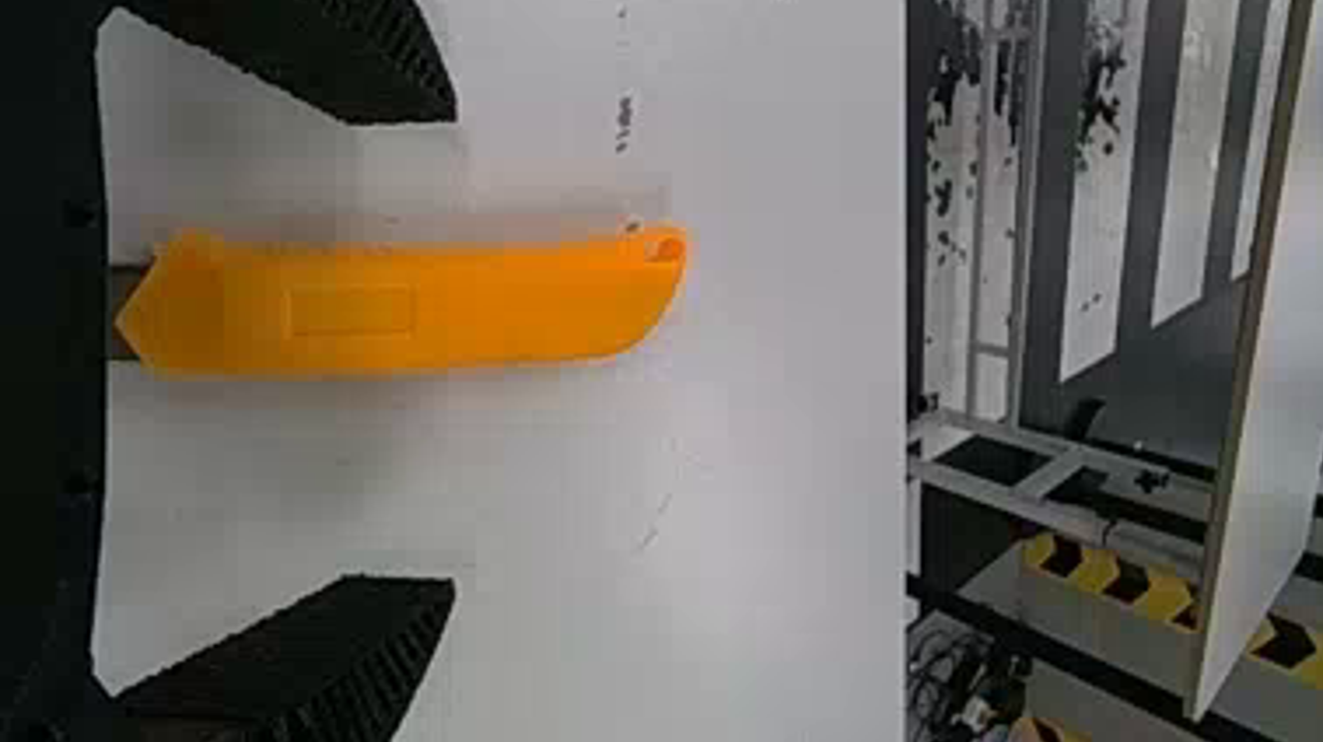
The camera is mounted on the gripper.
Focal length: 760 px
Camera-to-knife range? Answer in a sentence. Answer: That's 17 centimetres.
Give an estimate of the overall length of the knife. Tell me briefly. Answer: Estimated 12 centimetres.
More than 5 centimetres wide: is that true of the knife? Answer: No
